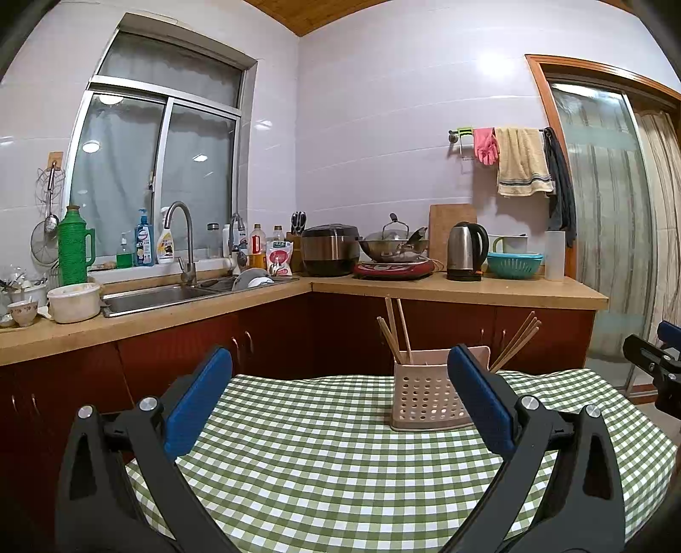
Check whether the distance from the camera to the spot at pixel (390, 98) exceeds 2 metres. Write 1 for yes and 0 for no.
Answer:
0
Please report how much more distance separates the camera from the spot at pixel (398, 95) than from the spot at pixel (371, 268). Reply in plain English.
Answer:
The gap is 0.24 metres.
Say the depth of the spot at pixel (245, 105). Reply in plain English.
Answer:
Its depth is about 1.41 metres.
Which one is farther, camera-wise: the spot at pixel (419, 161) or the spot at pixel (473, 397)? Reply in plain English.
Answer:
I think the spot at pixel (419, 161).
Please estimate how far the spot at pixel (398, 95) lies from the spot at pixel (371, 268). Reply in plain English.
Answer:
That's roughly 1.12 metres.
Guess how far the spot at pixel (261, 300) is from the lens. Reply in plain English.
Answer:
Depth: 0.84 metres.
